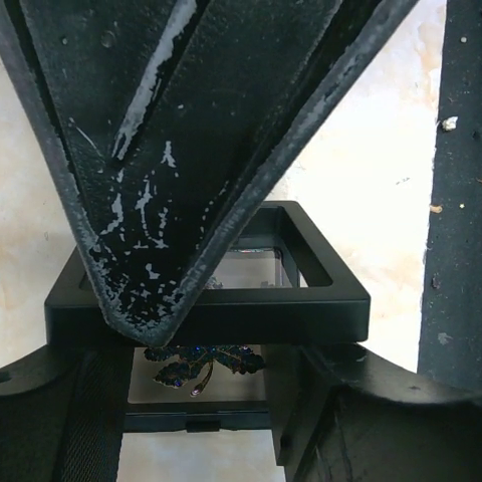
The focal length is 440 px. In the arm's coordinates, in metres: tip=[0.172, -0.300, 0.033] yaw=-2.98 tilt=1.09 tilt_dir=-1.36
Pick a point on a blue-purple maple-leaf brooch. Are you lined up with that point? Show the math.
Blue-purple maple-leaf brooch: at (232, 355)
Going straight down, the gripper lands at: (202, 297)
Error right in the image: about 0.010 m
Error up in the image: about -0.019 m
Image right, in the arm's axes = (cos(yaw), sin(yaw)) = (cos(-2.98), sin(-2.98)) = (-0.987, -0.161)
Image up, in the arm's axes = (-sin(yaw), cos(yaw)) = (0.161, -0.987)
Move = error right * image right + error up * image up = 0.010 * (-0.987, -0.161) + (-0.019) * (0.161, -0.987) = (-0.013, 0.017) m
Target = tip + move = (0.172, -0.300) + (-0.013, 0.017) = (0.159, -0.283) m
Distance to move = sqrt((-0.013)^2 + 0.017^2) = 0.021 m
Lined up (within 0.02 m)? 0.021 >= 0.02, so no
